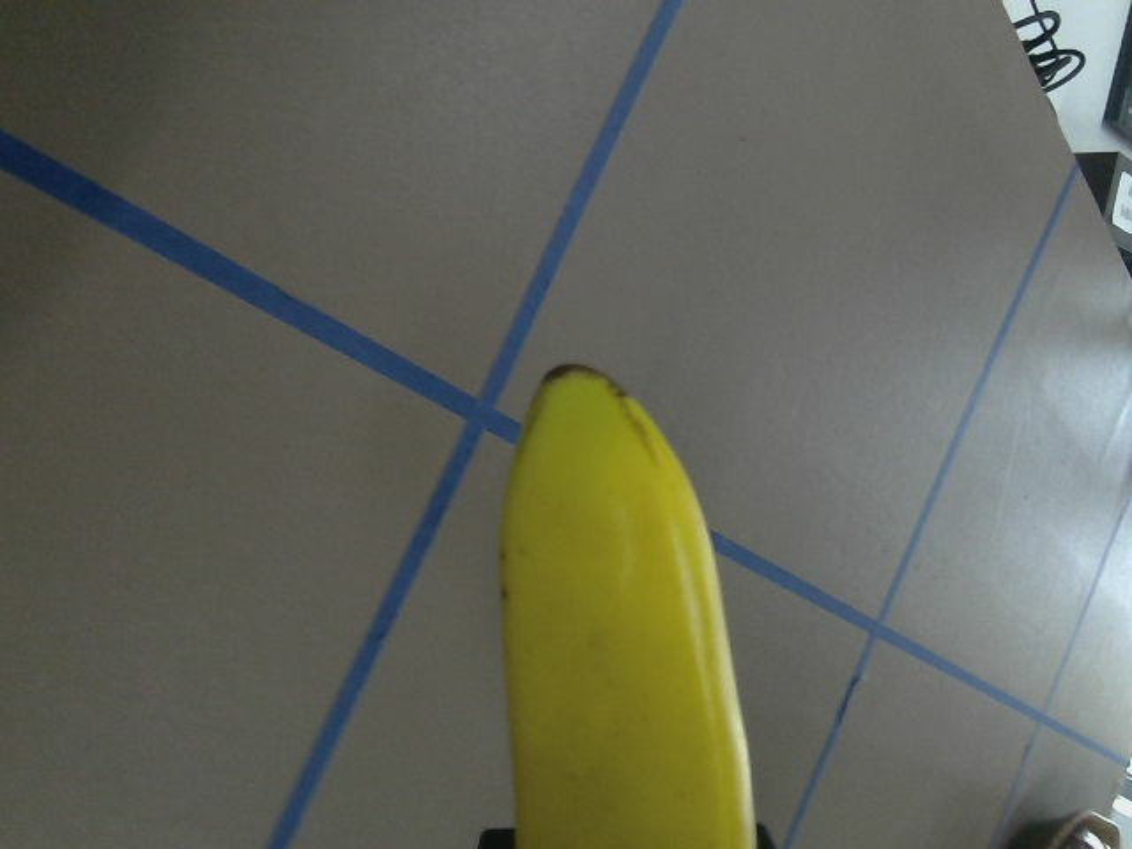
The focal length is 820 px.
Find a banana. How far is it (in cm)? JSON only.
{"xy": [623, 703], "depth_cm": 12.3}
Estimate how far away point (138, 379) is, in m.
0.271
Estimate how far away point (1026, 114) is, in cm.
57.3
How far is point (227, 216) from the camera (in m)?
0.276
